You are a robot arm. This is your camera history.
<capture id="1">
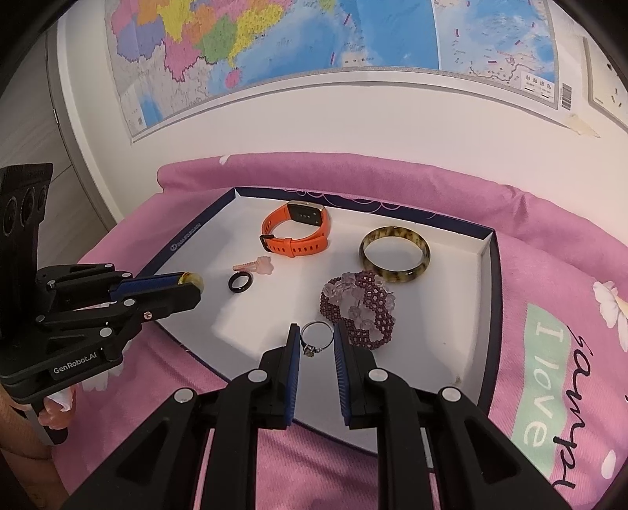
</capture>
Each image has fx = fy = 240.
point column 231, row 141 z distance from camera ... 34.6 cm
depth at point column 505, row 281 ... 15.8 cm
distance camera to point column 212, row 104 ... 30.2 cm
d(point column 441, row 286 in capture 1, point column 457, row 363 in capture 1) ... 6.4 cm
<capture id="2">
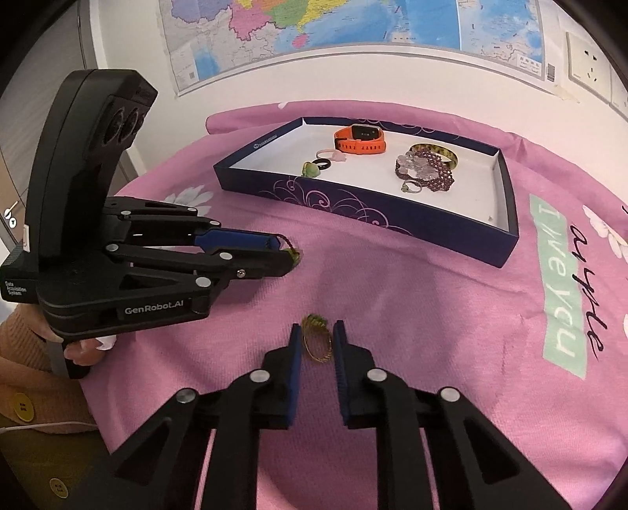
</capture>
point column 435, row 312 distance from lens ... 12.6 cm
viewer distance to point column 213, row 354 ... 12.8 cm
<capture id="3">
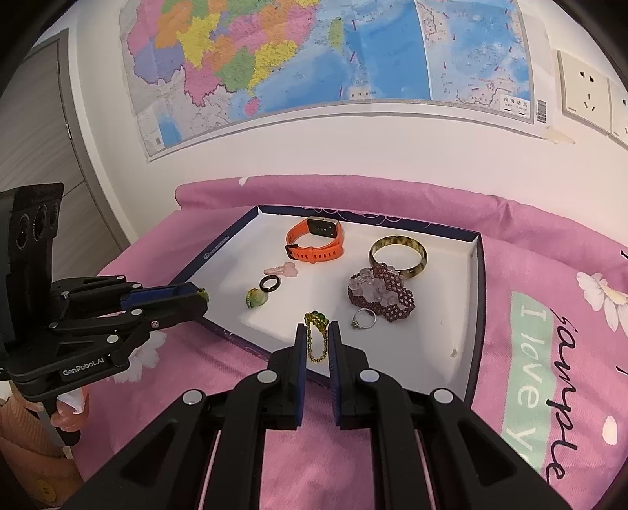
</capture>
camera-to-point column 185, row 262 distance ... 31.9 cm
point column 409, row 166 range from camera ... 28.0 cm
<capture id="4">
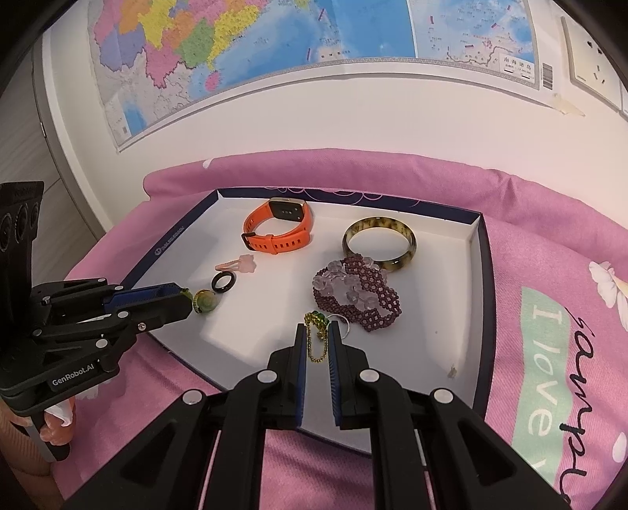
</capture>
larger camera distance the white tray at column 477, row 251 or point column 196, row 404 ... the white tray at column 477, row 251
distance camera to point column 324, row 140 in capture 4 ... 26.7 cm
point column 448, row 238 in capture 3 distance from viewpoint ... 22.7 cm
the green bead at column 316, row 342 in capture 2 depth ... 12.6 cm
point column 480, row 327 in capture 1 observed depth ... 13.9 cm
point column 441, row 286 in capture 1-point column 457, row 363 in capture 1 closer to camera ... point column 457, row 363 in capture 1
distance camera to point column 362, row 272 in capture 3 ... 20.8 cm
